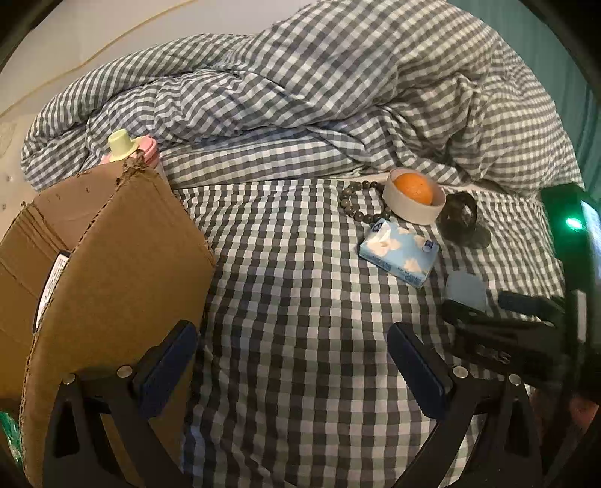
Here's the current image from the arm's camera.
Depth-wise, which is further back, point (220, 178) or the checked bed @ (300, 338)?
point (220, 178)
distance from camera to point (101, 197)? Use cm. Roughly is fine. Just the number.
13
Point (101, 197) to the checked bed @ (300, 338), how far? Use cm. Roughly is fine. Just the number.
20
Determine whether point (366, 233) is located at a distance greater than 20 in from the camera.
No
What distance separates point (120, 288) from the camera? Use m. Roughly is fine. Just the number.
0.09
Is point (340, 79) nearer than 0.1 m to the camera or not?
No
